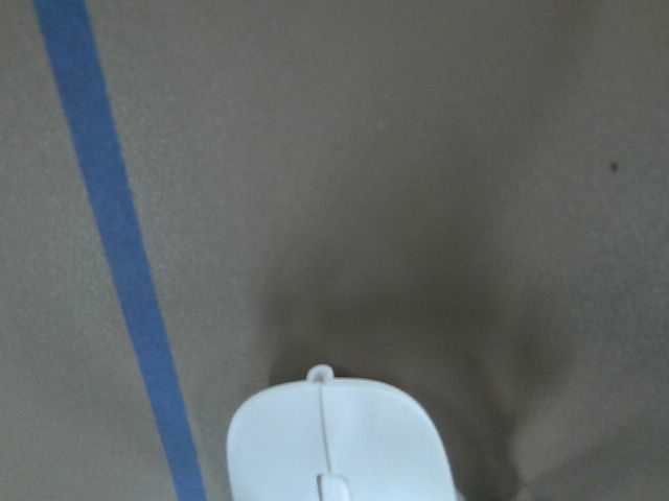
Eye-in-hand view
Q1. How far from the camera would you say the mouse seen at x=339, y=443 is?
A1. ~12.1 cm.

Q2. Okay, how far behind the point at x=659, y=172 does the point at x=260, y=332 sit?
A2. ~3.1 cm.

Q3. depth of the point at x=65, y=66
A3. ~9.5 cm.

